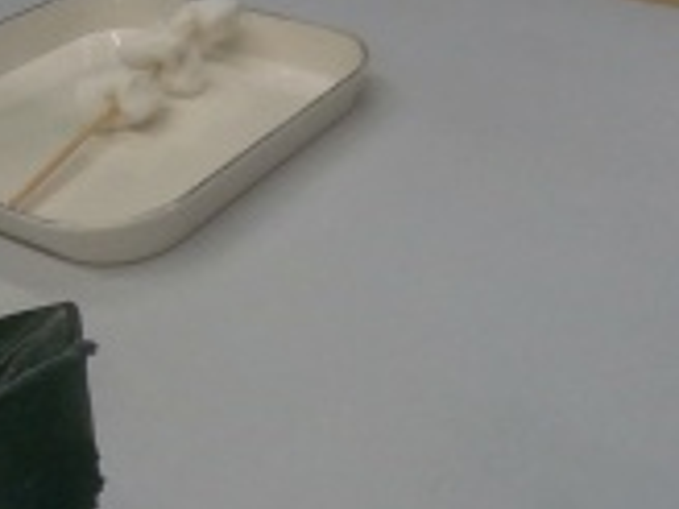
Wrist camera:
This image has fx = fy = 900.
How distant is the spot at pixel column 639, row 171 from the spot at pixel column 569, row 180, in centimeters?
2.5 cm

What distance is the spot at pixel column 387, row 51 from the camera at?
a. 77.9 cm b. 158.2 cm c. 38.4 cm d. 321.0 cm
c

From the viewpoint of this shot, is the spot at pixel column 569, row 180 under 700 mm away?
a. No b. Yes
b

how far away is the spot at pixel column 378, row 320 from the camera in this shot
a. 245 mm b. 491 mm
a

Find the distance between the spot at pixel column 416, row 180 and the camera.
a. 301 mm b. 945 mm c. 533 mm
a

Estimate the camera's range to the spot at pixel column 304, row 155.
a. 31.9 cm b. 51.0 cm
a

